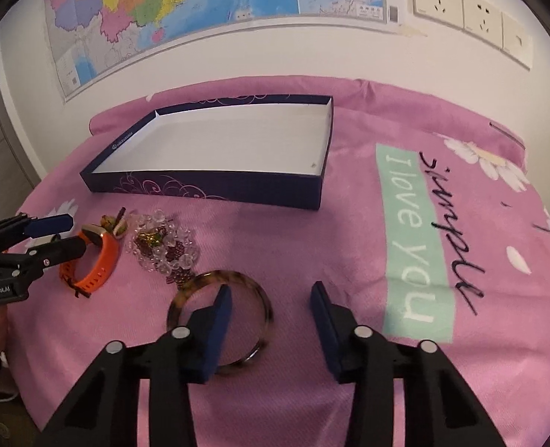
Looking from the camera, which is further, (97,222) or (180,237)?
(97,222)

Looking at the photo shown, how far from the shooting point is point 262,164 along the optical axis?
0.216 metres

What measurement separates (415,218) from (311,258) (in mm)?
93

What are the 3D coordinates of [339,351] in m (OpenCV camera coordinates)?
(0.023, 0.044, 0.068)

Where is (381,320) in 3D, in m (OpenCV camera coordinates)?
(0.059, 0.053, 0.109)

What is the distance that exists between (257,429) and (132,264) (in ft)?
0.473

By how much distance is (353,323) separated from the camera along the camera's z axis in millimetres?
82

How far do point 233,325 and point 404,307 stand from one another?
99 mm

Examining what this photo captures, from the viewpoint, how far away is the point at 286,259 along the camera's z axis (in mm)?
143

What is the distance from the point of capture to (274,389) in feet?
0.298

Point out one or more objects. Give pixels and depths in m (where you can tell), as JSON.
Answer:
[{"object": "bangle", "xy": [266, 300]}, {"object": "box", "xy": [209, 188], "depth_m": 0.179}]

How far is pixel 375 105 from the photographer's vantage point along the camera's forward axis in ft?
0.990

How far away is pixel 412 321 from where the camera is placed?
104mm

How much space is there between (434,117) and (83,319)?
504mm

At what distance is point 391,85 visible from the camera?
0.936ft

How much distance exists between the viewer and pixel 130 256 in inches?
6.16

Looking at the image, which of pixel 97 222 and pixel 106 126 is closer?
pixel 97 222

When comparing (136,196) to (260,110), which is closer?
(136,196)
